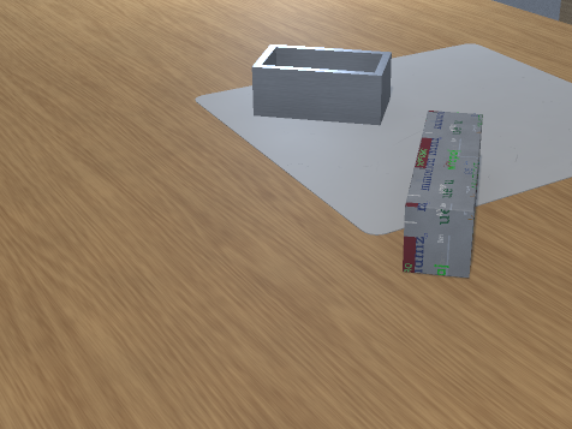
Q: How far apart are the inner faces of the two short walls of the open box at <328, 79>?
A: 0.12 m
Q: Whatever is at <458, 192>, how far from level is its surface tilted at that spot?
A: 0 deg
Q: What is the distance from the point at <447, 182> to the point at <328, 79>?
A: 0.28 m
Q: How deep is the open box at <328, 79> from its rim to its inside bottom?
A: 0.05 m
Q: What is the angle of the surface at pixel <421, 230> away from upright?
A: 0 deg
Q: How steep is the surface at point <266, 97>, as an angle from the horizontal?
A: 90 deg
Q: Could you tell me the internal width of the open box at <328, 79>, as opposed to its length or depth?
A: 0.06 m
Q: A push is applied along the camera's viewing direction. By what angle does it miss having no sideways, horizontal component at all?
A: 62 deg
